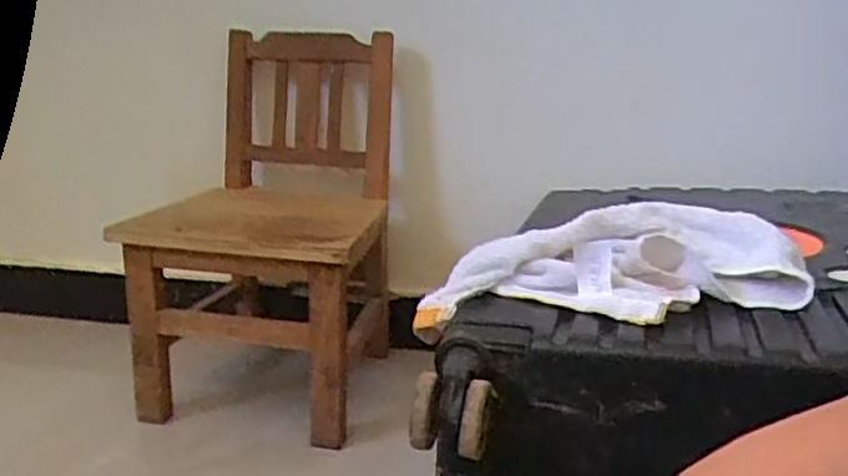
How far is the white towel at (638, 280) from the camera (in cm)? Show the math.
Edges: (414, 315), (815, 280)
Actual size ≈ 31.7 cm
Size in the image = sqrt((815 - 414)^2 + (315 - 280)^2) = 403 px
Focal length ≈ 760 px
Depth = focal length * actual size / size in the image = 760 * 31.7 / 403 = 59.8 cm
